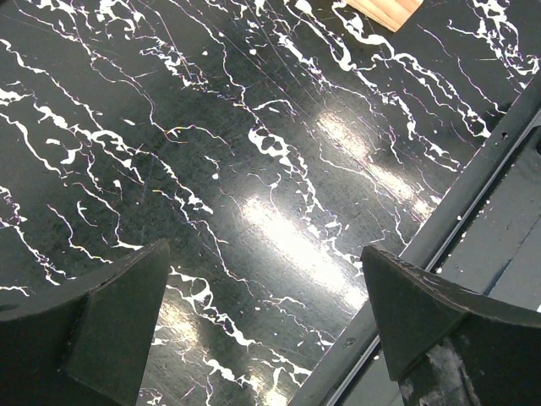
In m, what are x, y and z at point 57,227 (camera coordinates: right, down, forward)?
(-0.191, 0.019, 0.291)

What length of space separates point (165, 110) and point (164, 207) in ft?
0.310

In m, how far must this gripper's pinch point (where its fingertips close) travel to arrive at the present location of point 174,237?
0.182

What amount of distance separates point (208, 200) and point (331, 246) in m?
0.131

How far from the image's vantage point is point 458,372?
0.245ft

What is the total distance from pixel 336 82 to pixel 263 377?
30.7 centimetres

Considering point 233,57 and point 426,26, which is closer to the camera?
point 233,57

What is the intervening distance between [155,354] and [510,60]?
51.1cm

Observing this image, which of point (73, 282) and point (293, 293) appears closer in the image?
point (73, 282)

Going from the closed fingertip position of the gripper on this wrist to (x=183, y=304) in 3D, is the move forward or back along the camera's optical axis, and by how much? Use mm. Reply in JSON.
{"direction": "forward", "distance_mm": 154}

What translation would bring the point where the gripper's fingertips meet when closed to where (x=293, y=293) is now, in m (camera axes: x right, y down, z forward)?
(0.023, 0.066, 0.173)

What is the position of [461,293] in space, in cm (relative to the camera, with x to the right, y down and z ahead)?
(5.1, 2.4, 8.8)

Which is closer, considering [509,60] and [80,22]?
[80,22]

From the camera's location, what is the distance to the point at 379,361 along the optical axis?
0.328 meters

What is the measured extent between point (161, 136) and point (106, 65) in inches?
3.36

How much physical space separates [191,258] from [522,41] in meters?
0.467

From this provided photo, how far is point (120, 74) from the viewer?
0.313 m

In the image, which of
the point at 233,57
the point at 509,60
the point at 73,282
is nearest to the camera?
the point at 73,282

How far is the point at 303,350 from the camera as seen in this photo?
31.8 cm

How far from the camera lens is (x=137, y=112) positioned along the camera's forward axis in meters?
0.313

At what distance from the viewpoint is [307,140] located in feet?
1.114

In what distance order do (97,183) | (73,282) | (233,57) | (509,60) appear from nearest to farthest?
(73,282), (97,183), (233,57), (509,60)

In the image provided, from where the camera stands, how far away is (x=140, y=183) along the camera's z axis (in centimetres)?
30.7

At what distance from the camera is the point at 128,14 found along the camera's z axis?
1.050ft

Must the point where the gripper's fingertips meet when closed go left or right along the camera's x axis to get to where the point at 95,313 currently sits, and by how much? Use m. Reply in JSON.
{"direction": "left", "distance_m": 0.044}

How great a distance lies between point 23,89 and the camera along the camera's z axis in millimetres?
297

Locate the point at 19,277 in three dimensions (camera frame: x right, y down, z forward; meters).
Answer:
(-0.218, 0.061, 0.282)
